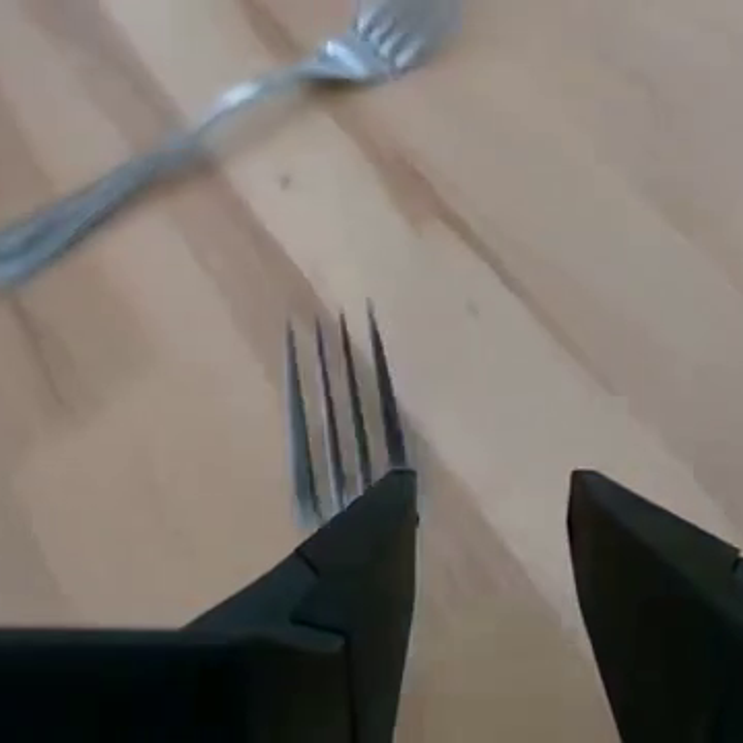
In gripper coordinates, how is the silver fork @ 399,29 offset from the fingertips in metres? Tell me briefly.
Answer:
Estimate: 0.022 m to the left, 0.087 m up and 0.158 m forward.
